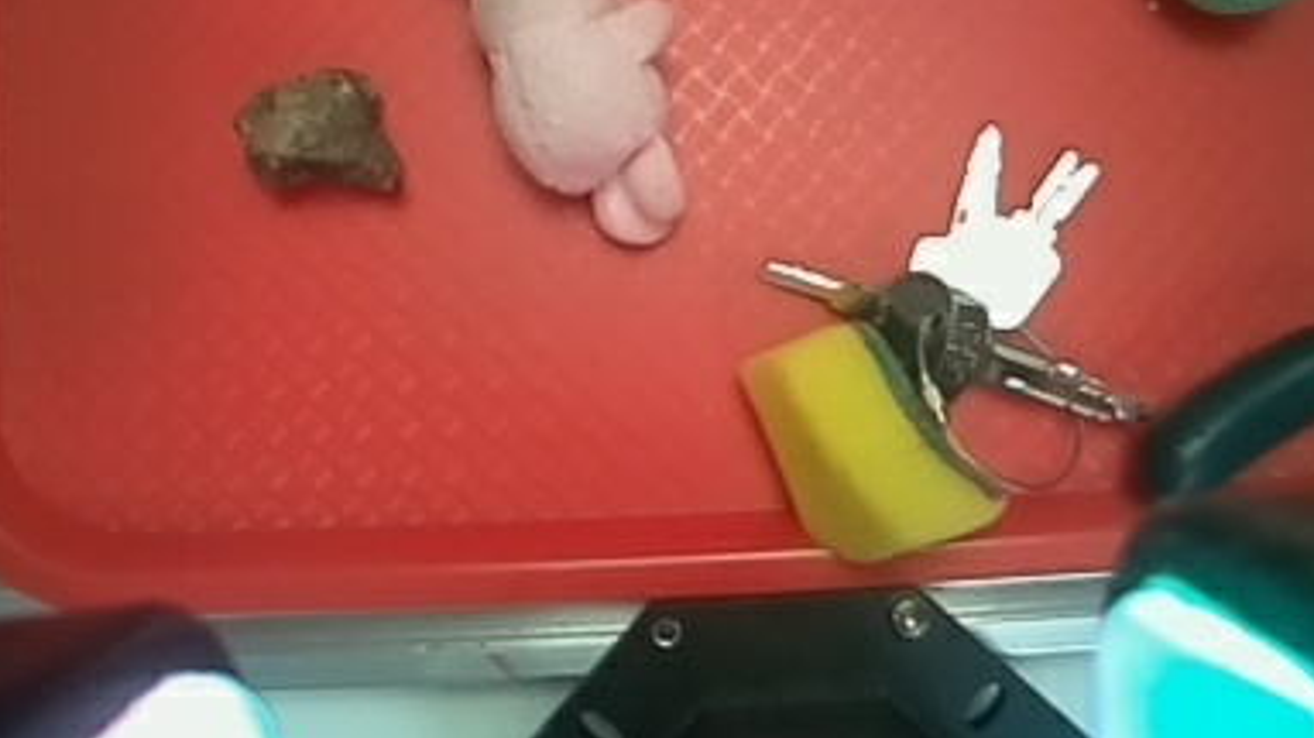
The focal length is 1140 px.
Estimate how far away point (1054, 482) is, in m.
0.296
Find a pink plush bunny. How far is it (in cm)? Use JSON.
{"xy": [560, 53], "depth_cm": 28.0}
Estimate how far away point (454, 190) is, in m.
0.304
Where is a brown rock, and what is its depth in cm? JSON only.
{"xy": [317, 132], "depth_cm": 28.8}
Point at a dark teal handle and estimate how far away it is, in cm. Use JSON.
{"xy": [1264, 403], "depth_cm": 28.4}
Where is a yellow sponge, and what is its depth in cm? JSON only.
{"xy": [869, 434], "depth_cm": 27.1}
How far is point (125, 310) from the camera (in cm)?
29.9
